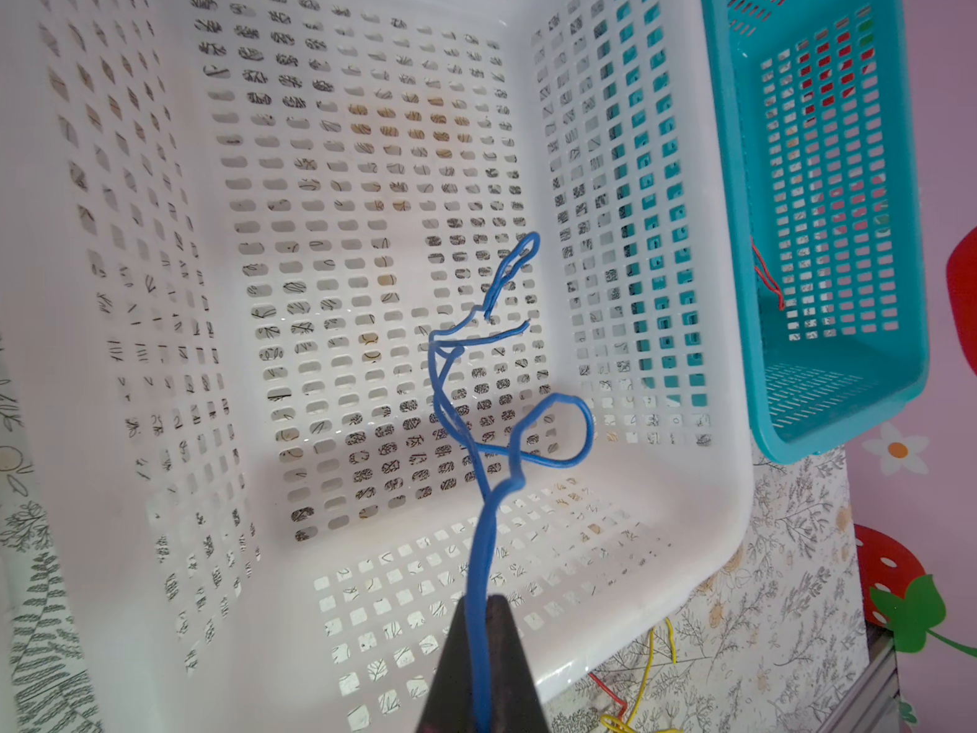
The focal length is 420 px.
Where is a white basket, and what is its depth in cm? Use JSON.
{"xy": [198, 289], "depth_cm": 17.6}
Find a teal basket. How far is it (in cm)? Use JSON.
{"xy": [805, 52], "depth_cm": 37.1}
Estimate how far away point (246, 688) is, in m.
0.134
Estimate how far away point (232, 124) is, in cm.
19.5
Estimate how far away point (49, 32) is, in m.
0.108
